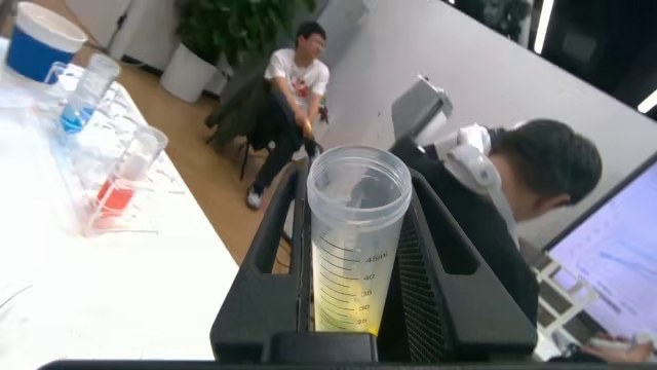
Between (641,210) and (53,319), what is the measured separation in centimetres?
289.3

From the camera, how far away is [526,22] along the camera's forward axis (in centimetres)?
326.7

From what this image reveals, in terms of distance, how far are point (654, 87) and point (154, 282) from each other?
405.8 cm

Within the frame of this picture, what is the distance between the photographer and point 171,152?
6.886ft

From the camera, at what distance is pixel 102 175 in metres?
0.417

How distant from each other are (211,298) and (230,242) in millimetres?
1436

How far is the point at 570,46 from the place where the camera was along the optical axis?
3141 millimetres

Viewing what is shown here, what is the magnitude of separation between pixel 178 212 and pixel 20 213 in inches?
6.87

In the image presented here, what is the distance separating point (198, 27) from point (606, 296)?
3475 millimetres

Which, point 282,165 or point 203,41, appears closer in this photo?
point 282,165

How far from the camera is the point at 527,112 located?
8.951ft

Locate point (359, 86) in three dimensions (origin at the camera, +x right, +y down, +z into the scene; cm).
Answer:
(36.0, -108.6, 355.0)

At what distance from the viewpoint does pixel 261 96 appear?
232.3 cm

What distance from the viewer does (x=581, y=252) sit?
2.197 metres

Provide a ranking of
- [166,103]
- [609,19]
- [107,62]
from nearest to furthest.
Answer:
[107,62], [166,103], [609,19]

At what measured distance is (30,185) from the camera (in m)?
0.341

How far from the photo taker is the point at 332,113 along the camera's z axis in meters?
3.660

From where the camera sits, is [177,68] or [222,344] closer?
[222,344]

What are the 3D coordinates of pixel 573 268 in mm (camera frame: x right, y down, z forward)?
(1650, 532, 2200)

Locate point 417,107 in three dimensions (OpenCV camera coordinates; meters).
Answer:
(0.514, -0.459, 1.876)

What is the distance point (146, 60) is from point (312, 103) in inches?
65.08

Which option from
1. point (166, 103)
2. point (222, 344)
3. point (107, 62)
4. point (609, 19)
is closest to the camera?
point (222, 344)

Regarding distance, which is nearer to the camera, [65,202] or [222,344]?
[222,344]
